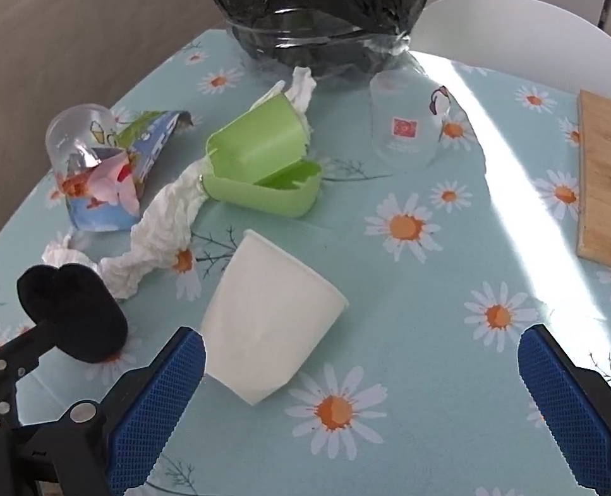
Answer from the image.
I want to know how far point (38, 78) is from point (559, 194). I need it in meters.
0.782m or so.
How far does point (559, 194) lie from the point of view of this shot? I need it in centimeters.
Looks like 30.0cm.
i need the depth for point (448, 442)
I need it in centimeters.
21.2cm or so.
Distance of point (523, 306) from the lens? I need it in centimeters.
Estimated at 25.1cm.
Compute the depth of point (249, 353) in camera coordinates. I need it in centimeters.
I'd say 22.0cm.
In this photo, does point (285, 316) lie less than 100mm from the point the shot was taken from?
No.
